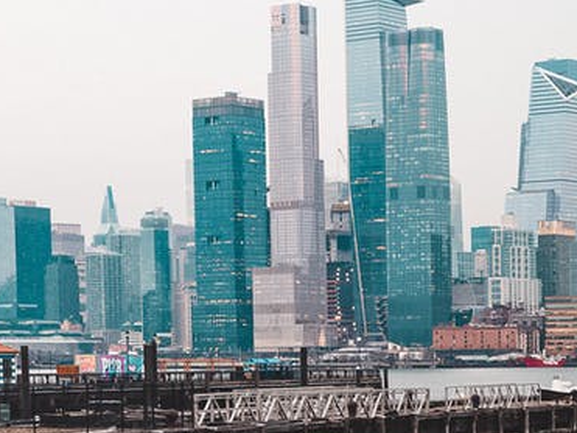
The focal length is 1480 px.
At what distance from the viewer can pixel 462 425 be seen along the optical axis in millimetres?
64887

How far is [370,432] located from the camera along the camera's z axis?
5819cm

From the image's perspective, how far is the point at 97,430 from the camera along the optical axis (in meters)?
55.9

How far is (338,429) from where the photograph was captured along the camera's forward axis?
58.3 metres

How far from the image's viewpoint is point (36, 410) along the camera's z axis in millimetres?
66019

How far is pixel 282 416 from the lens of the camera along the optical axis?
6131 cm

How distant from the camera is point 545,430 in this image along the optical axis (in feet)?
236

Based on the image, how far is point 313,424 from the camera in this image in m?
57.2
